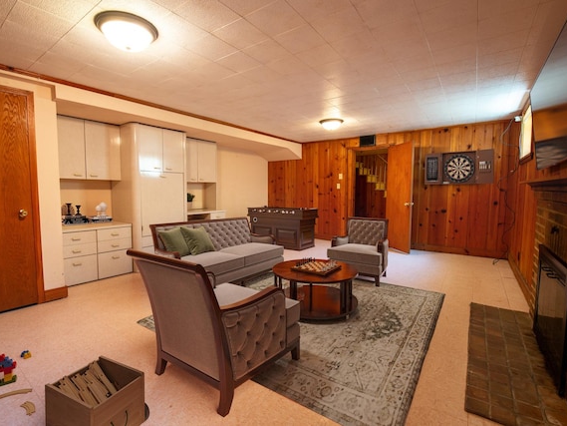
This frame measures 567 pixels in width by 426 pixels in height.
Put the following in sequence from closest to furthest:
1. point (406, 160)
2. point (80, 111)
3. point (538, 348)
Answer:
point (538, 348)
point (80, 111)
point (406, 160)

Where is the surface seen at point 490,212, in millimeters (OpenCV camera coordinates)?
(3882, -20, 5573)

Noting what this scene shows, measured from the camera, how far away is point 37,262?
10.7 ft

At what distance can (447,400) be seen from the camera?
6.02 ft

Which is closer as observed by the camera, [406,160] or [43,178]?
[43,178]

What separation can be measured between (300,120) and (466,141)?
3.26m

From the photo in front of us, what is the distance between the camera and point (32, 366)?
211cm

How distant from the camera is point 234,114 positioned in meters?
4.88

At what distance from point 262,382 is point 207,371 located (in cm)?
41

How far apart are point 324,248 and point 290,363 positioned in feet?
14.1

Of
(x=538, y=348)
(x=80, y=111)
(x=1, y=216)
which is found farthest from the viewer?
(x=80, y=111)

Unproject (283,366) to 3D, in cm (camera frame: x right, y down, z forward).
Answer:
(0, 112, 214)

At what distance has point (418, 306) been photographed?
3.26 m

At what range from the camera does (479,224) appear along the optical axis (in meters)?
5.68

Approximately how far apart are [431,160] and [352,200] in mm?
1973

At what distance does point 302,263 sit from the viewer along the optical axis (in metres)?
3.28

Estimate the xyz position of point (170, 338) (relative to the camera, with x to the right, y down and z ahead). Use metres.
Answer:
(-0.76, 0.85, 1.94)

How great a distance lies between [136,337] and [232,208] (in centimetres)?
505

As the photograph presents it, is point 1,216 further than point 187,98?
No

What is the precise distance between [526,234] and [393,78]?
8.85 ft

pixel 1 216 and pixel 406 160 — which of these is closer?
pixel 1 216

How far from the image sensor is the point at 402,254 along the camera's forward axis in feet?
19.0

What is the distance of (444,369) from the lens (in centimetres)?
215
